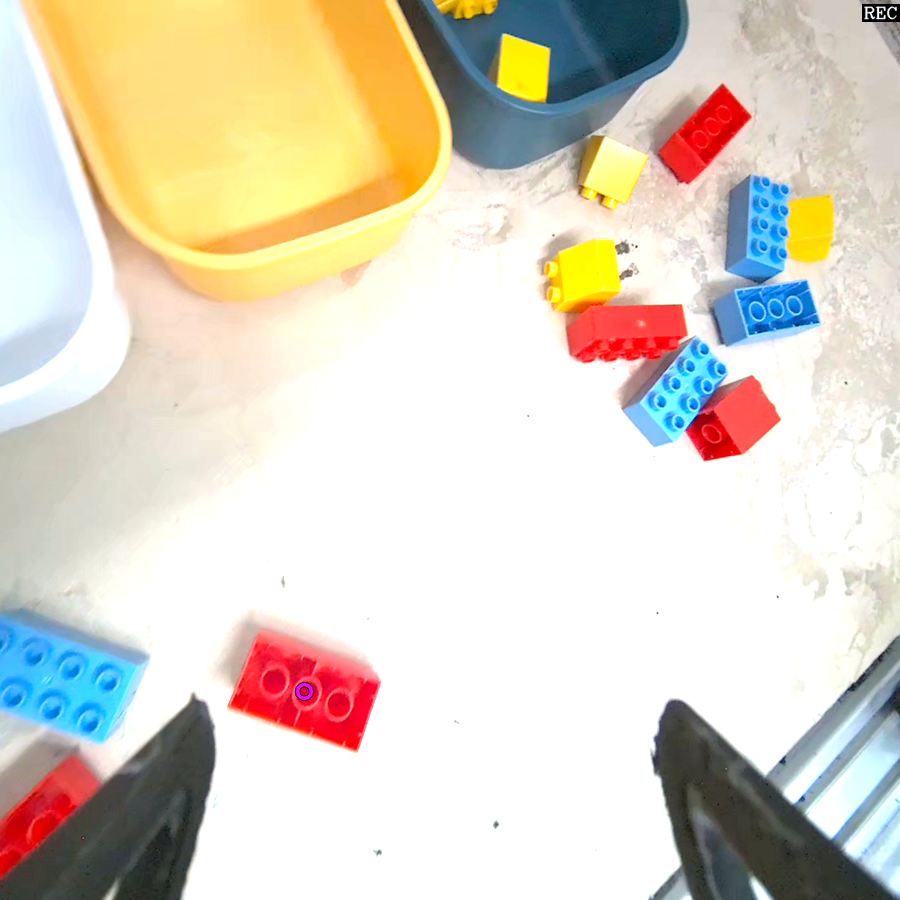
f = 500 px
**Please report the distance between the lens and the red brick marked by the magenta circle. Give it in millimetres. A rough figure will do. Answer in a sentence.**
The distance from the camera to the red brick marked by the magenta circle is 238 mm.

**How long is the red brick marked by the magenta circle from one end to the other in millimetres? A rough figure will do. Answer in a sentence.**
From one end to the other, the red brick marked by the magenta circle is roughly 64 mm.

